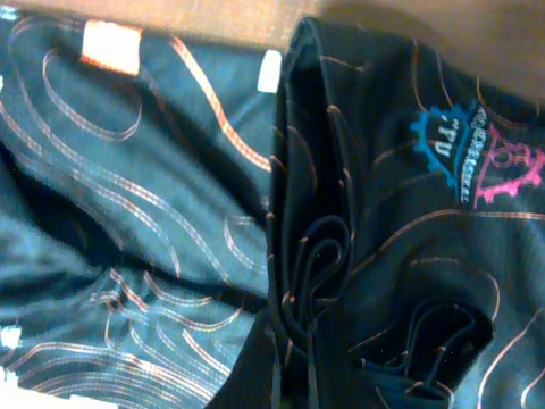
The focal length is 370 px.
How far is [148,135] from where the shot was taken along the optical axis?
0.152m

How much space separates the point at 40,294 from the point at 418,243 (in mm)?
175

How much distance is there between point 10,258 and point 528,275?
0.741 ft

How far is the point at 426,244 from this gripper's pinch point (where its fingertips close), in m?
0.078

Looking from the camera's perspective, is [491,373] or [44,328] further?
[44,328]

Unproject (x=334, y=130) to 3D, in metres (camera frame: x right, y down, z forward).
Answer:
(0.021, -0.025, 0.123)

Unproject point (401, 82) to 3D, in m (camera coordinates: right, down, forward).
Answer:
(0.048, -0.045, 0.133)

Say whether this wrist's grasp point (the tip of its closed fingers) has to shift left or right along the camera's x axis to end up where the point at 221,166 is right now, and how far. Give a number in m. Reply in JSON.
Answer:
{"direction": "left", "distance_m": 0.026}

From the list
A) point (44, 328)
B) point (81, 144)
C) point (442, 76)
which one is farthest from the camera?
point (44, 328)

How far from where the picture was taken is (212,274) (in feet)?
0.541

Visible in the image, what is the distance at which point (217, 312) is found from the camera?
169mm

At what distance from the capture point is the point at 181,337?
177mm

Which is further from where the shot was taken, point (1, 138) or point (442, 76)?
point (1, 138)

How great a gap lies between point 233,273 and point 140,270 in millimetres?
45

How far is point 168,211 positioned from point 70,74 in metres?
0.068

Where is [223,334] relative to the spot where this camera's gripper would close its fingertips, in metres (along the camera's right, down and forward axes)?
(-0.028, 0.025, 0.076)

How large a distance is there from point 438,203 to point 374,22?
76 millimetres

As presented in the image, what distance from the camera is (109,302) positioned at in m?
0.179

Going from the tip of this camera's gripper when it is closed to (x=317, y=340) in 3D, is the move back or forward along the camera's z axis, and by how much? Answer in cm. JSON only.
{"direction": "back", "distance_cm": 2.0}

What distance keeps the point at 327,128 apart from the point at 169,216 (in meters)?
0.078

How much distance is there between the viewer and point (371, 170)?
0.446ft

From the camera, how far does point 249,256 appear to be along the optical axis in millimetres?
158

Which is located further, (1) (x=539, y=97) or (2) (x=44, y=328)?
(2) (x=44, y=328)

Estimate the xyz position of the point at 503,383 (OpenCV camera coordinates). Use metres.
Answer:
(0.100, 0.077, 0.152)

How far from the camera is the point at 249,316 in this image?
0.166m

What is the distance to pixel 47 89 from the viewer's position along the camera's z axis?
0.153 m

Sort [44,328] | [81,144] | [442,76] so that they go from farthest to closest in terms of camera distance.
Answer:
[44,328], [81,144], [442,76]
